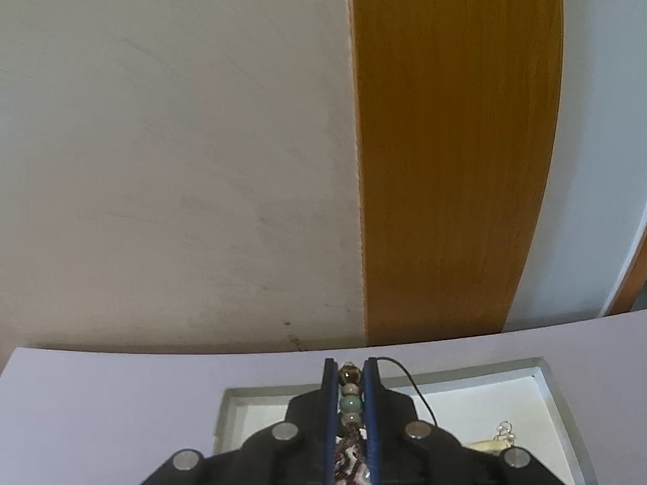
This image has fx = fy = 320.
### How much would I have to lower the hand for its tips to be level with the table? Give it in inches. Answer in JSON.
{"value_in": 5.9}

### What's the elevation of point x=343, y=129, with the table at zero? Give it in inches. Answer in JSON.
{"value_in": 8.3}

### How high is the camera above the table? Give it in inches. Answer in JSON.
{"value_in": 10.3}

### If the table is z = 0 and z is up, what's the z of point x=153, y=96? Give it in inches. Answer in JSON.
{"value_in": 10.4}

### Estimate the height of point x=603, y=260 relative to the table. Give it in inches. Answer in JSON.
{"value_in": 2.8}

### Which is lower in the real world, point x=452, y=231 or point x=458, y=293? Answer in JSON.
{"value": "point x=458, y=293"}

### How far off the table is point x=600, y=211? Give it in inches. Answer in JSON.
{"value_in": 5.5}

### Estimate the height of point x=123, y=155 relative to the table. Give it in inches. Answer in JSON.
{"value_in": 8.8}

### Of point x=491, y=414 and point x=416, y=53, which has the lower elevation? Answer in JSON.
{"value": "point x=491, y=414"}

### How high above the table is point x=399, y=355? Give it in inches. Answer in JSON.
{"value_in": 0.0}

